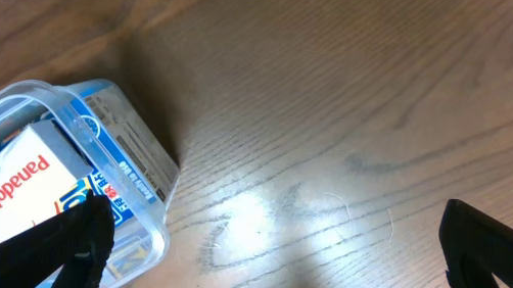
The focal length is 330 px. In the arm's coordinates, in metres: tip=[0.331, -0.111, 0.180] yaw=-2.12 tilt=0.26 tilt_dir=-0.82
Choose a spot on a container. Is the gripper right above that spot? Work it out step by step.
Container: pixel (134, 175)
Where the gripper would land: (261, 102)
Gap right in the image ~ -0.085 m
Gap up in the image ~ -0.035 m
Image right, in the arm's axes = (cos(yaw), sin(yaw)) = (cos(-2.12), sin(-2.12)) = (-0.522, -0.853)
Image up, in the arm's axes = (-sin(yaw), cos(yaw)) = (0.853, -0.522)
Move = gap right * image right + gap up * image up = -0.085 * (-0.522, -0.853) + (-0.035) * (0.853, -0.522) = (0.015, 0.091) m
New position = tip + move = (0.331, -0.111) + (0.015, 0.091) = (0.346, -0.020) m
Distance to move = sqrt(0.015**2 + 0.091**2) = 0.092 m
Lined up (within 0.02 m)? 0.092 >= 0.02, so no
